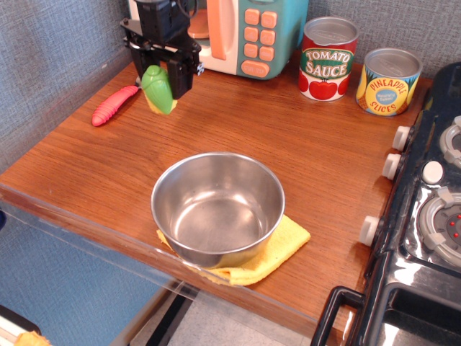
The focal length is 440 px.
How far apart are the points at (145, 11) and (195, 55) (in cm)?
6.2
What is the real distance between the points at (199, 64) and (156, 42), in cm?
4.7
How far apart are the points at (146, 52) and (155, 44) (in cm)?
3.3
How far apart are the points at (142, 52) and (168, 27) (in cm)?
4.7
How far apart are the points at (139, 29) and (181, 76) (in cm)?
6.6
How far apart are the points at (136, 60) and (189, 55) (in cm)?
6.4
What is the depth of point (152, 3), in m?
0.401
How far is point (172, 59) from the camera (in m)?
0.440
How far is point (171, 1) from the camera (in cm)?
42.0
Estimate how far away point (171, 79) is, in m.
0.456
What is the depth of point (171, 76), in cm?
45.2
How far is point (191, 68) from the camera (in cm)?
44.1
